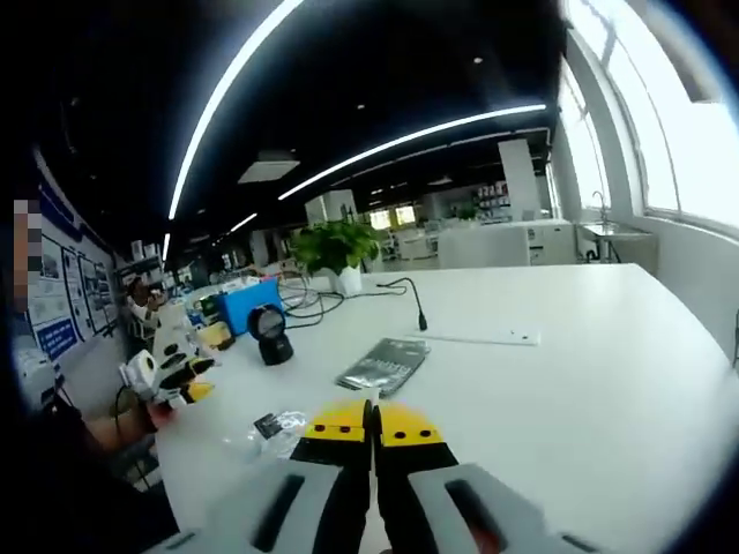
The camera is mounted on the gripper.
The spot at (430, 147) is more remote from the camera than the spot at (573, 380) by 4.20 m.
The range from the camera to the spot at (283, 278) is 1.50 m.
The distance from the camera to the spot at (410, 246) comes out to 4.29 m.
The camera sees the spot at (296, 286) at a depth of 1.44 m.
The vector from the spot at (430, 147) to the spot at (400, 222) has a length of 1.85 m.
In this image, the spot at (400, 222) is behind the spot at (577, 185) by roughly 2.76 m.
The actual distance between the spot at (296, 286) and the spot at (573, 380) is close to 1.44 m.
